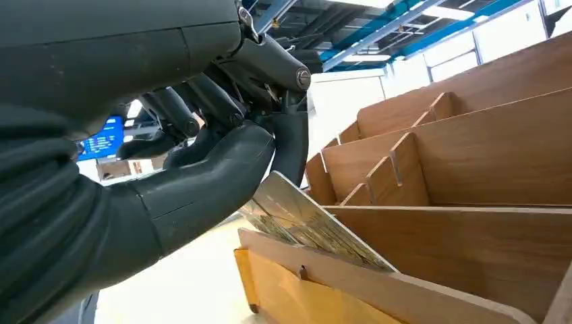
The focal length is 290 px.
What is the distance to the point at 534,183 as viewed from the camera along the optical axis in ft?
0.463

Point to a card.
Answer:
(304, 219)

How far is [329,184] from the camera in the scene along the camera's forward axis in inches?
10.74

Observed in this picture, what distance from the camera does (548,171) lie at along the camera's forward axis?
5.32 inches

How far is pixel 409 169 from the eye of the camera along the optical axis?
0.182m

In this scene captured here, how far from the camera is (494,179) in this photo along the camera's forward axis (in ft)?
0.510
